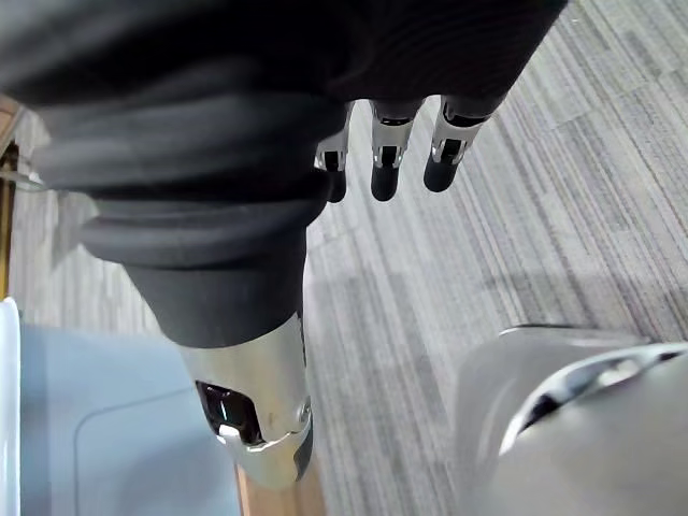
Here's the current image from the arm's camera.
Find the depth of point <389, 226>.
A. 672 mm
B. 1215 mm
C. 371 mm
D. 205 mm
A.
Depth reading at point <478, 170>?
A. 262 mm
B. 897 mm
C. 595 mm
D. 395 mm
C.
Depth estimate for point <264, 468>, please.
A. 76 mm
B. 31 mm
C. 120 mm
D. 48 mm
A.
How far from the camera would you say point <177, 316> is?
A. 117 mm
B. 58 mm
B.
